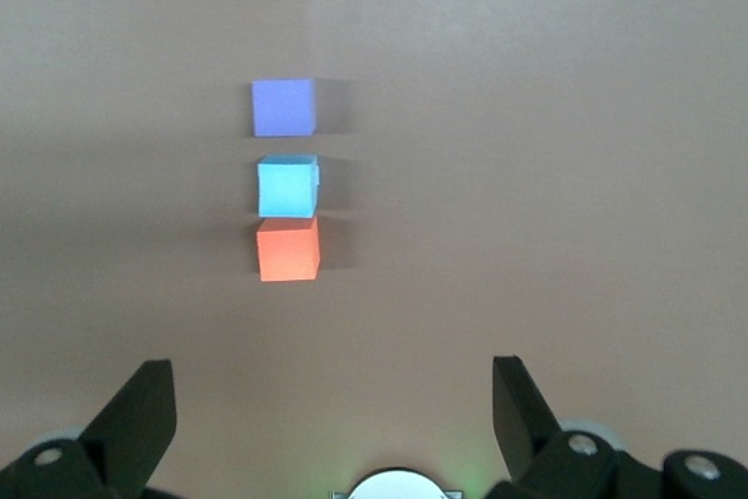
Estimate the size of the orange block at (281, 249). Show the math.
Actual span ≈ 6.9 cm
Edge pixels: (258, 250), (319, 248)
Span in pixels = √((319 - 258)² + (250 - 248)²) = 61 px
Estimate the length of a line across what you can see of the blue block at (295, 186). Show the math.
Actual span ≈ 6.5 cm
Edge pixels: (259, 186), (318, 186)
Span in pixels = 318 - 259 = 59 px
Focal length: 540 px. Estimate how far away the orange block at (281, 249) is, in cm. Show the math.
Depth = focal length × actual span / span in pixels = 540 × 6.9 / 61 = 61.1 cm
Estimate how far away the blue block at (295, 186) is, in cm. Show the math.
Depth = focal length × actual span / span in pixels = 540 × 6.5 / 59 = 59.5 cm
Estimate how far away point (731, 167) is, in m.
0.644
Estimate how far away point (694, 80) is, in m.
0.622
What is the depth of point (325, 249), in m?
0.674
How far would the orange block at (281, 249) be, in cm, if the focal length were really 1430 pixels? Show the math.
Depth = focal length × actual span / span in pixels = 1430 × 6.9 / 61 = 161.8 cm
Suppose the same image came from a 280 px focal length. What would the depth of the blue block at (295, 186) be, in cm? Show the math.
Depth = focal length × actual span / span in pixels = 280 × 6.5 / 59 = 30.8 cm
